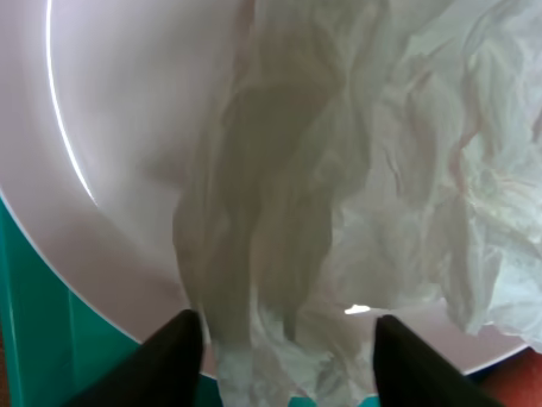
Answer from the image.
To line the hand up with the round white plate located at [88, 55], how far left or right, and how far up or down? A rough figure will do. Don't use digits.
Six centimetres left / six centimetres up.

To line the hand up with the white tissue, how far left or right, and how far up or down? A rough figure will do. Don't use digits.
Three centimetres right / five centimetres up.

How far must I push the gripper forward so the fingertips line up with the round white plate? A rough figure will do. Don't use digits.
Five centimetres.

